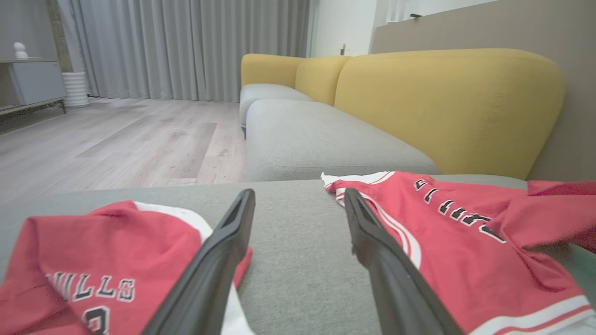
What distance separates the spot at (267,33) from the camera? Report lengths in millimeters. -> 3115 mm
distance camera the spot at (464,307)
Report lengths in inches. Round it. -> 7 in
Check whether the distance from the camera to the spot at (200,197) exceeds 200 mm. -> Yes
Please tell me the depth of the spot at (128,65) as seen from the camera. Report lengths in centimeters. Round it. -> 288 cm
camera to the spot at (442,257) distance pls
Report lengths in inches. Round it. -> 9 in
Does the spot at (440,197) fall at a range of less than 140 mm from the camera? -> No
